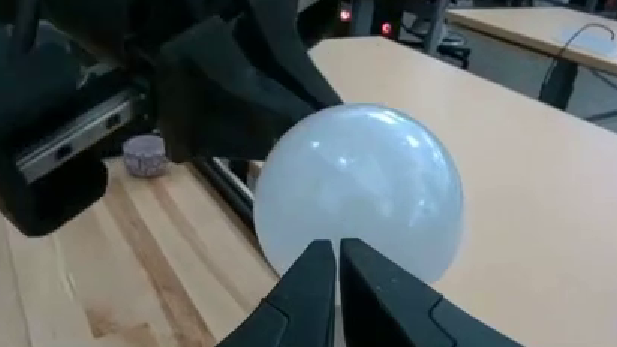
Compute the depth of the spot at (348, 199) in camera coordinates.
approximately 0.120 meters
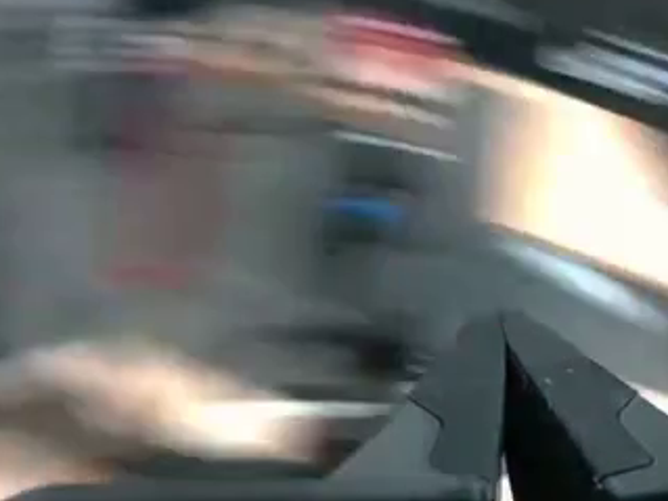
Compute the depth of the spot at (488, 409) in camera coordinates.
approximately 0.070 meters
